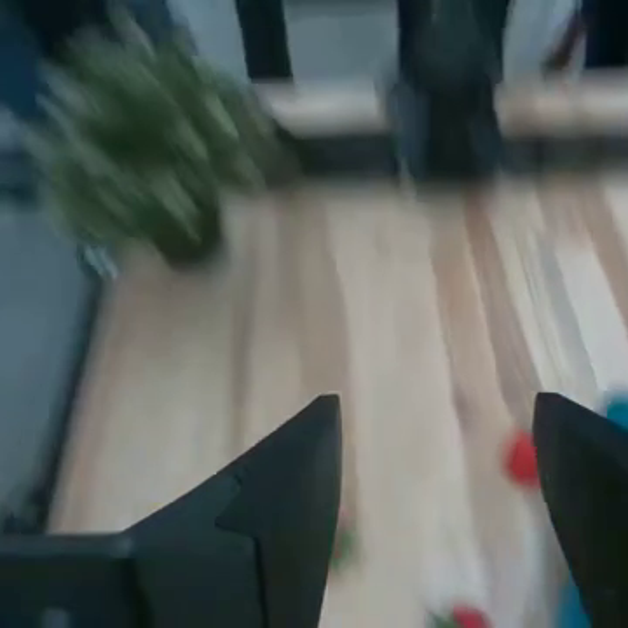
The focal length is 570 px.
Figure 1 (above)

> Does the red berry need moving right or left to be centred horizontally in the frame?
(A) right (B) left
(B)
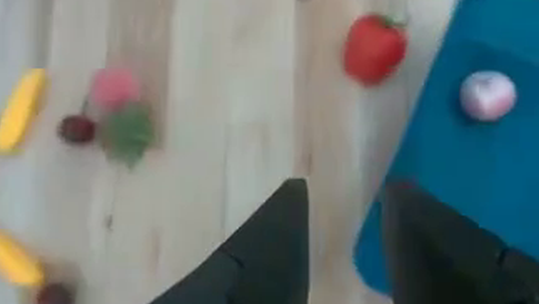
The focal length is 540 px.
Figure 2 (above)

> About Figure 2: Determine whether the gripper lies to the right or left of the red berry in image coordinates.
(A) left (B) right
(B)
